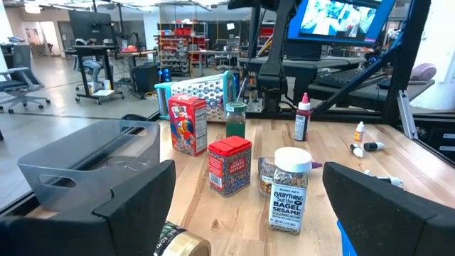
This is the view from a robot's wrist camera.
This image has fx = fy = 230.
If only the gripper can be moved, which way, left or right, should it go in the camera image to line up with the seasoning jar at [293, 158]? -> right
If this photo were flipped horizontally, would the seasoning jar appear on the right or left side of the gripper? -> left
